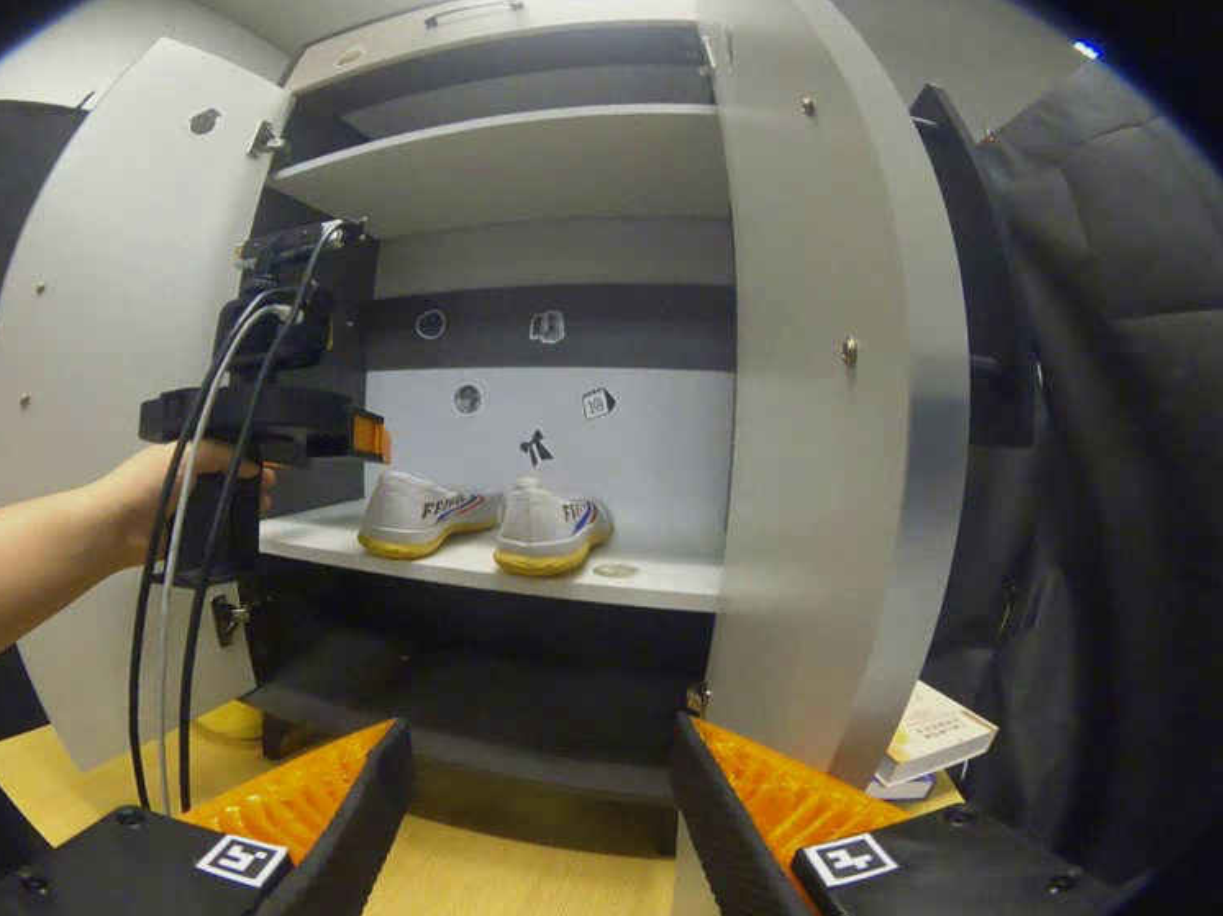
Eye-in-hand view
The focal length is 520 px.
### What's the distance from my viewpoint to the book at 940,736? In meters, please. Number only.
0.460

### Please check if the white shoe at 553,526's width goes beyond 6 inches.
no

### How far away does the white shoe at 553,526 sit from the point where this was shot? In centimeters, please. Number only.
37.3

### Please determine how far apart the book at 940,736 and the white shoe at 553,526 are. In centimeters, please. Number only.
58.2

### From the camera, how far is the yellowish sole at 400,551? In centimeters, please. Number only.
42.2

